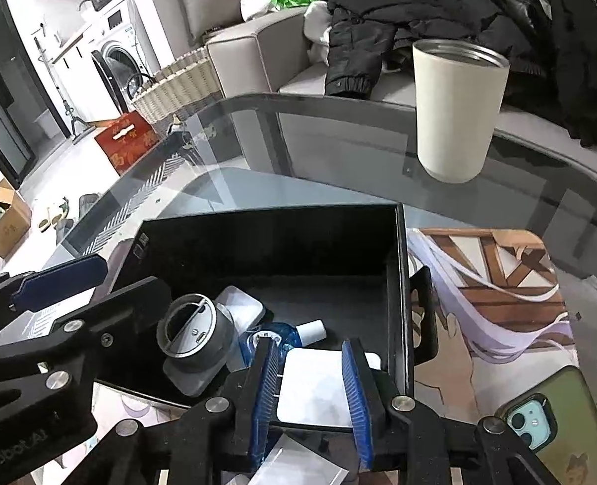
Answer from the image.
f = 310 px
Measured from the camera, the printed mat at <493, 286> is 192 mm away.
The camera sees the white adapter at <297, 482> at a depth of 119 mm.
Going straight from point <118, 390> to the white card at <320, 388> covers 109 mm.
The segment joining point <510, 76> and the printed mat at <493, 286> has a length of 552 mm.
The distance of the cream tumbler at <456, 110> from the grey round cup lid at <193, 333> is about 260 mm.
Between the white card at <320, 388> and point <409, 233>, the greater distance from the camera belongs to point <409, 233>.
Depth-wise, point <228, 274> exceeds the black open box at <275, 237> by 42 mm.
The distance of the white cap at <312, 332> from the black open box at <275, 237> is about 64 mm.
